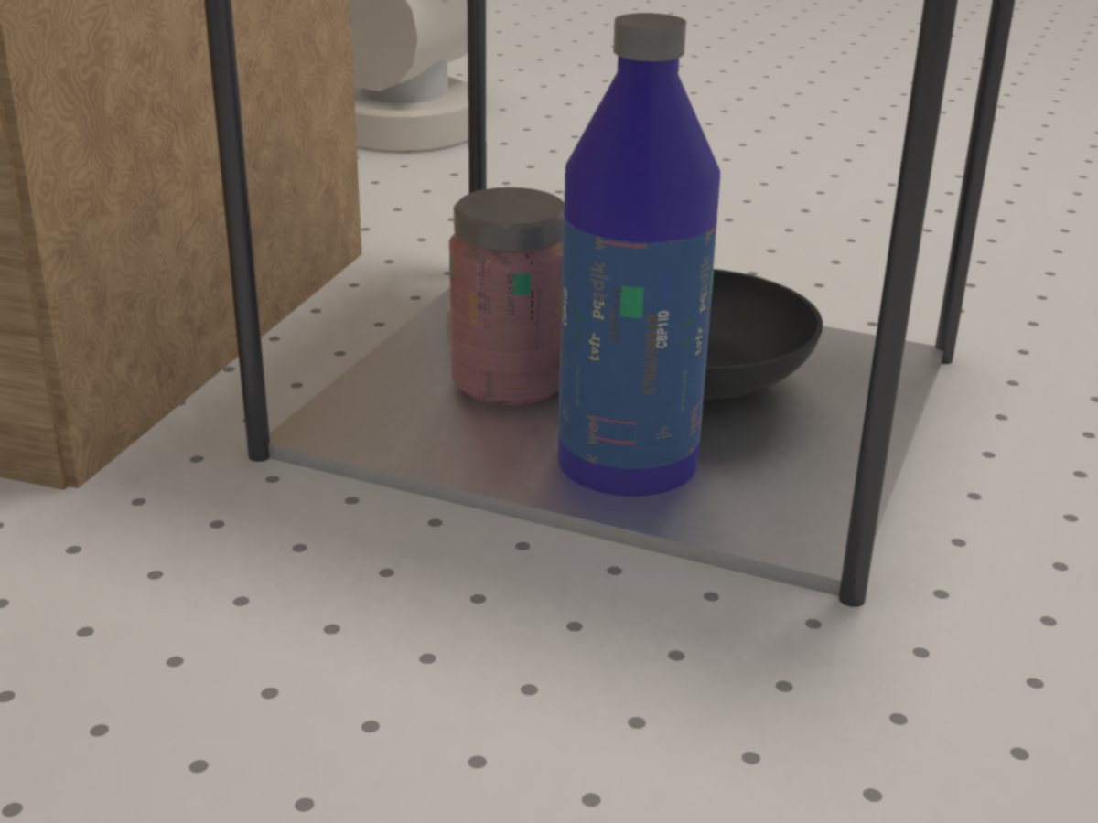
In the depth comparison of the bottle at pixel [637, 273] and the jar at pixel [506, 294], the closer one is the bottle.
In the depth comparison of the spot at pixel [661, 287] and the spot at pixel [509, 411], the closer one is the spot at pixel [661, 287].
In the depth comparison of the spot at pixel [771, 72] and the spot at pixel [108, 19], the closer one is the spot at pixel [108, 19].
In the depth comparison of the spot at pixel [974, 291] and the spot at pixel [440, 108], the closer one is the spot at pixel [974, 291].
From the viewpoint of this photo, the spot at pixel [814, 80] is 1.344m away.
